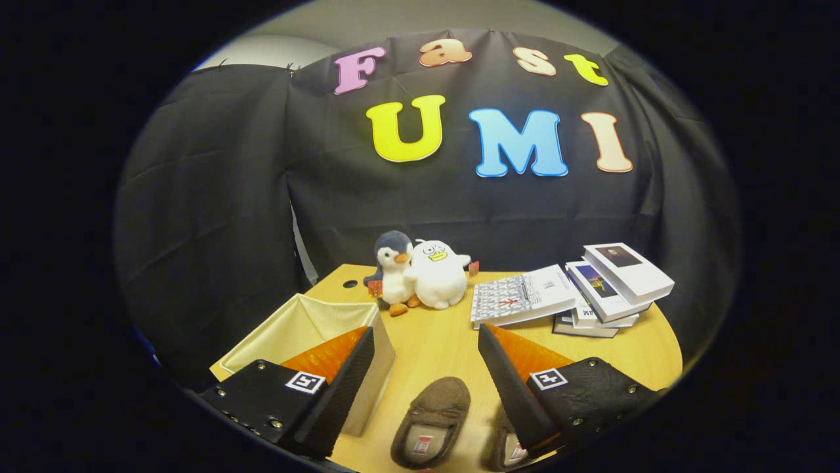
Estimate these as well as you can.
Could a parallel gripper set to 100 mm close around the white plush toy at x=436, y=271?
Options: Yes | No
No
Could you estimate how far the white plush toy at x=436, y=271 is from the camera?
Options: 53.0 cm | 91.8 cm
53.0 cm
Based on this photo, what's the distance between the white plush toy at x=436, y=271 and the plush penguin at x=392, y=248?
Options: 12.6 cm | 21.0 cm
12.6 cm
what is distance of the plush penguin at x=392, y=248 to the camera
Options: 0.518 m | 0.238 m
0.518 m
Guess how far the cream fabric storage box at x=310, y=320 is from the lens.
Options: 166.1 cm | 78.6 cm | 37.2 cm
37.2 cm
